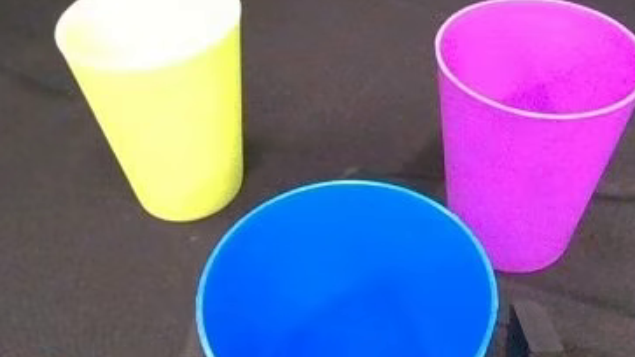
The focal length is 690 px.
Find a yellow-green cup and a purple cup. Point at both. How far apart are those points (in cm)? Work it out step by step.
Yellow-green cup: pixel (149, 42), depth ≈ 27.1 cm
Purple cup: pixel (541, 76), depth ≈ 25.0 cm
Difference across the image ≈ 14.8 cm
Depth difference = 27.1 − 25.0 = 2.1 cm
Total distance = √(difference across the image² + depth difference²) = √(14.8² + 2.1²) = 14.9 cm
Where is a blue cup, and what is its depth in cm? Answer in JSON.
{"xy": [347, 300], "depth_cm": 19.3}
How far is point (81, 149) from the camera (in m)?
0.314
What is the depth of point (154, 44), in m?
0.272
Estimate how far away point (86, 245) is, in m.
0.269
